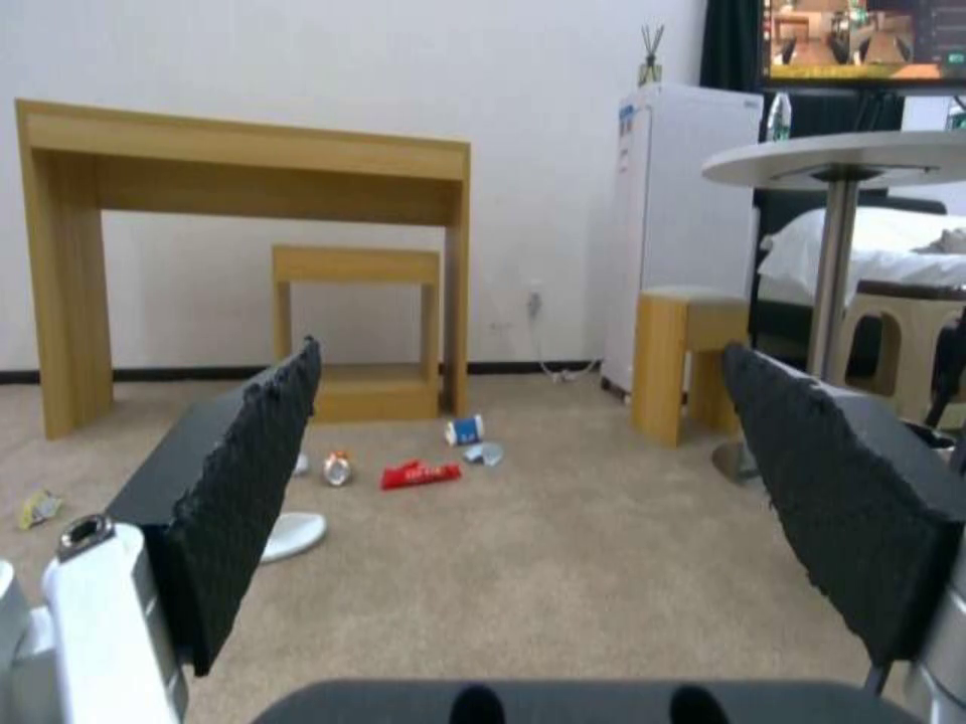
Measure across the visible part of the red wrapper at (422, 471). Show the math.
Physical size ≈ 21.6 cm
Edge pixels: (382, 478), (459, 466)
Apparent size = √((459 - 382)² + (478 - 466)²) = 78 px
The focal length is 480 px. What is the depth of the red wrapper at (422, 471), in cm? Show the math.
Depth = focal length · physical size / apparent size = 480 · 21.6 / 78 = 132.9 cm
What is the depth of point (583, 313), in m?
2.578
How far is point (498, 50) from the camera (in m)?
2.308
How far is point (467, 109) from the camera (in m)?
2.306
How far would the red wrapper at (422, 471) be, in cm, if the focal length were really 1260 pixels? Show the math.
Depth = focal length · physical size / apparent size = 1260 · 21.6 / 78 = 348.9 cm
